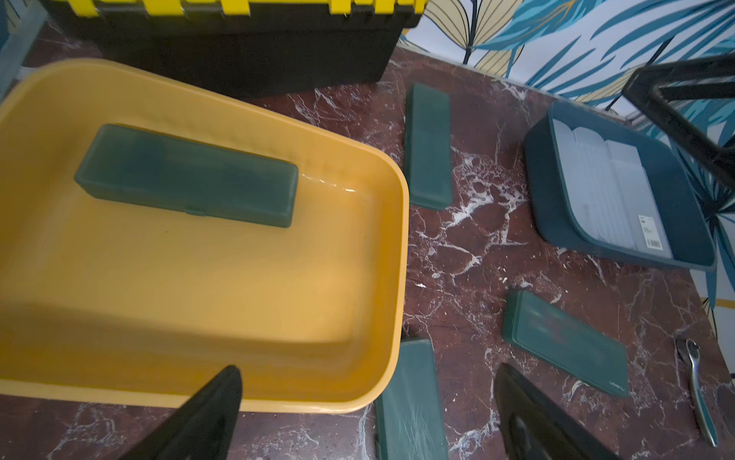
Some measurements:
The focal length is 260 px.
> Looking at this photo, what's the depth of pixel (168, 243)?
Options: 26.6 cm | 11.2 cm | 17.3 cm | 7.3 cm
26.6 cm
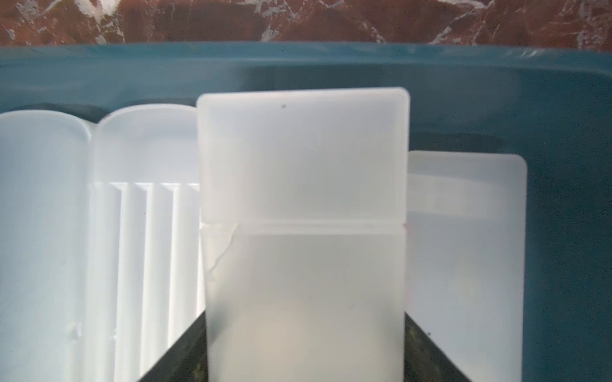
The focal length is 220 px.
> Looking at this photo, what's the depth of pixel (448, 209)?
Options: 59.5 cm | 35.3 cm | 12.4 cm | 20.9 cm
12.4 cm
